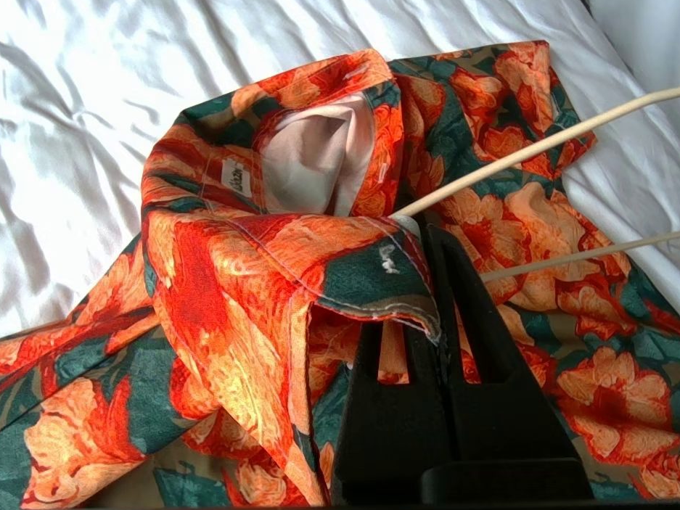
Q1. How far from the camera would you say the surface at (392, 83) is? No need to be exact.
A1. 0.32 m

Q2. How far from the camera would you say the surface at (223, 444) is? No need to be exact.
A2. 0.28 m

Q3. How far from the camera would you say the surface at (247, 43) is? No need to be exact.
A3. 0.42 m

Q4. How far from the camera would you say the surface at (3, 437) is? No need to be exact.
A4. 0.22 m

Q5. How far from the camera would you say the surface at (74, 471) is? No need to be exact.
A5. 0.22 m

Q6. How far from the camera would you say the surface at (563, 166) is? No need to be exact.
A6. 0.41 m

